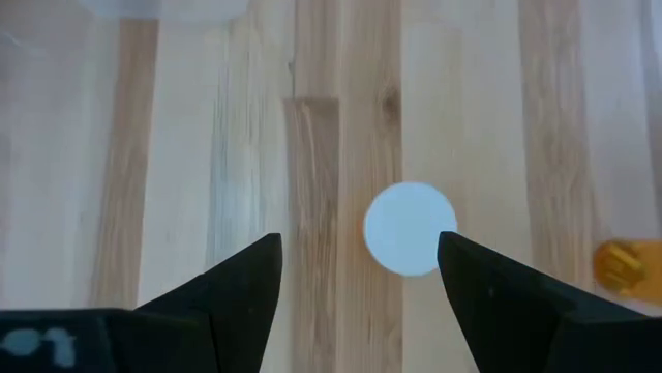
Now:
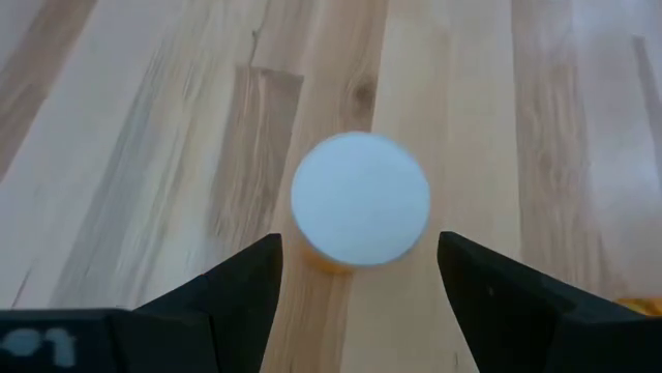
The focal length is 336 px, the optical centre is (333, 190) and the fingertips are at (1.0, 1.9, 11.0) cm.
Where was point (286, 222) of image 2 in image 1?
[347, 225]
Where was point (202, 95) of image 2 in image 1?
[262, 133]
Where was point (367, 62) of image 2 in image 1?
[391, 74]
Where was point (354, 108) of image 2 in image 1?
[385, 119]
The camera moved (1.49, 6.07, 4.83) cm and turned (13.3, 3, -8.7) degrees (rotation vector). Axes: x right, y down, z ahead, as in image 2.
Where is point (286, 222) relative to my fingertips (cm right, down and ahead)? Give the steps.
Match in image 1: (347, 225)
Lens distortion: small
With the camera's turn undone = (347, 225) rotated by (-13.3, -3, 8.7) degrees = (318, 307)
Parallax in y = 307 - 222 = 85 px
Pixels from centre = 307 - 190 = 117 px
Depth = (focal length * move down - pixels from centre * move ahead) / parallax = (336 * 6.07 - 117 * 4.83) / 85 = (2039.52 - 565.11) / 85 = 1474.41 / 85 = 17.3 cm
Right of the camera = (x - centre x) * depth / focal length = (286 - 333) * 17.3 / 336 = -2.4 cm
Down from the camera = (y - centre y) * depth / focal length = (222 - 190) * 17.3 / 336 = 1.6 cm
Offset = (right, down, depth) - fingertips = (-2.4, 1.6, 17.3) - (1.0, 1.9, 11.0) = (-3.4, -0.3, 6.3) cm
If I closed now, would that point be between the fingertips? no
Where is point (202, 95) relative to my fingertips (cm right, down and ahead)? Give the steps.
Match in image 1: (262, 133)
Lens distortion: small
With the camera's turn undone = (262, 133) rotated by (-13.3, -3, 8.7) degrees = (248, 200)
Parallax in y = 200 - 95 = 105 px
Pixels from centre = 200 - 190 = 10 px
Depth = (focal length * move down - pixels from centre * move ahead) / parallax = (336 * 6.07 - 10 * 4.83) / 105 = (2039.52 - 48.3) / 105 = 1991.22 / 105 = 19.0 cm
Right of the camera = (x - centre x) * depth / focal length = (202 - 333) * 19.0 / 336 = -7.4 cm
Down from the camera = (y - centre y) * depth / focal length = (95 - 190) * 19.0 / 336 = -5.4 cm
Offset = (right, down, depth) - fingertips = (-7.4, -5.4, 19.0) - (1.0, 1.9, 11.0) = (-8.4, -7.3, 8.0) cm
If I closed now, would that point be between the fingertips? no
